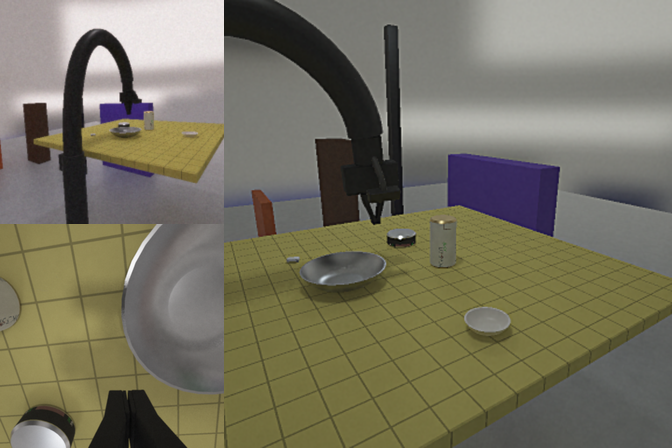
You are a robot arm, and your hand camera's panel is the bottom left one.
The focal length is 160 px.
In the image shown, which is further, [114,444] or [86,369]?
[86,369]

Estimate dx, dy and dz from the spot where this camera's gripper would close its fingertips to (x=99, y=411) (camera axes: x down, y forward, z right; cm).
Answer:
(7.5, 15.0, -2.7)

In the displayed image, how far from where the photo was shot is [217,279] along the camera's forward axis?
0.543ft

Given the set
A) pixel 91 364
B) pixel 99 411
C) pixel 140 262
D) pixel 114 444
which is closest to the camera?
pixel 114 444

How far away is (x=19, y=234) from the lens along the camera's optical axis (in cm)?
16.7

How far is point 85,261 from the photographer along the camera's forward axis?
0.561 feet

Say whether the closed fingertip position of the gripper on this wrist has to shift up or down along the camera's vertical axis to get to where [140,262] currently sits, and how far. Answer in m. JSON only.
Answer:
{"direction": "up", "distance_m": 0.103}

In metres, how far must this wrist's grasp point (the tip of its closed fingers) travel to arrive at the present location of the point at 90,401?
0.160

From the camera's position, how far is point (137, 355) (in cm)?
15.8

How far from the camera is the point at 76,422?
242 mm

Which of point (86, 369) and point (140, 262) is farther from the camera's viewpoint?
point (86, 369)

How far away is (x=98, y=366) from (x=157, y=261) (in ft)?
0.465

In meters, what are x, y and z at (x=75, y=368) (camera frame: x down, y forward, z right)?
(0.045, 0.213, -0.050)

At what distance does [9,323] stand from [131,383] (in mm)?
169

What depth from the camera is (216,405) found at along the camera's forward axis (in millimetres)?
218

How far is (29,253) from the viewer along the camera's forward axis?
172 millimetres

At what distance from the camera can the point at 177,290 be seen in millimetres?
171

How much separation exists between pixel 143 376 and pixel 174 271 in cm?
13.4

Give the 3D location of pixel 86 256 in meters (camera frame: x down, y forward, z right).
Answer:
(-0.086, 0.170, -0.028)

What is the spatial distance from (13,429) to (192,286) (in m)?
0.287

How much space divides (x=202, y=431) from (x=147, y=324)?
193 millimetres

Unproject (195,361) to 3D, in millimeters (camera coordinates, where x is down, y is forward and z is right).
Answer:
(30, 185, 99)

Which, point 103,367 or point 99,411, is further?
point 99,411

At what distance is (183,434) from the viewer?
23.7 cm

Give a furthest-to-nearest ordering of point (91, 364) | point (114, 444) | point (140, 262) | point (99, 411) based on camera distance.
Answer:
point (99, 411) → point (91, 364) → point (140, 262) → point (114, 444)

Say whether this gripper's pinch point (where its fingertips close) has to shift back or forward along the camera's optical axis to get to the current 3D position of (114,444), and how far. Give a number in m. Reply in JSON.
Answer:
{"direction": "back", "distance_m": 0.033}

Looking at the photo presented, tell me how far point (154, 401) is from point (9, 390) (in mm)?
213
